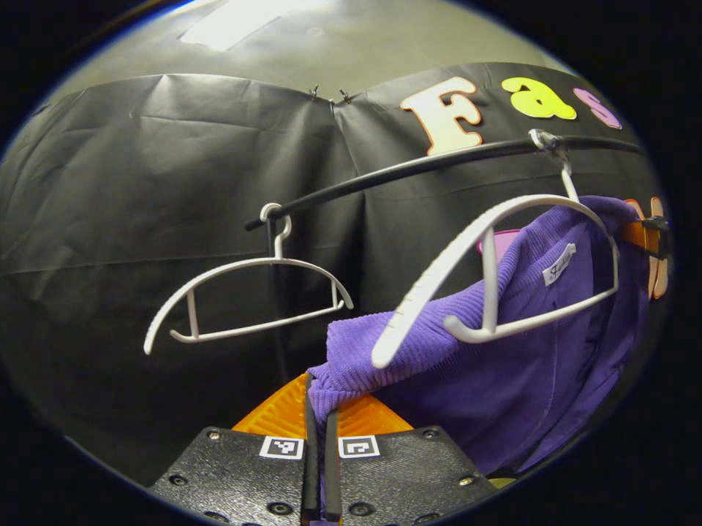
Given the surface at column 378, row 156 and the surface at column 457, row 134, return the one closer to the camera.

The surface at column 457, row 134

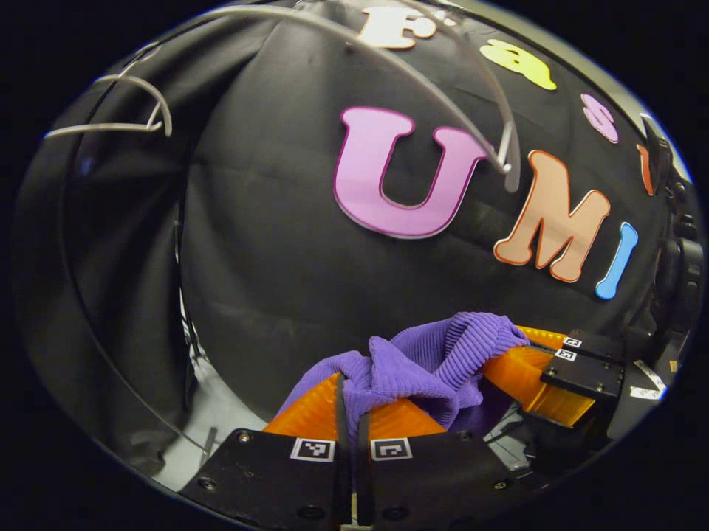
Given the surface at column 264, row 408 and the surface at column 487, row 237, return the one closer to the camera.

The surface at column 487, row 237

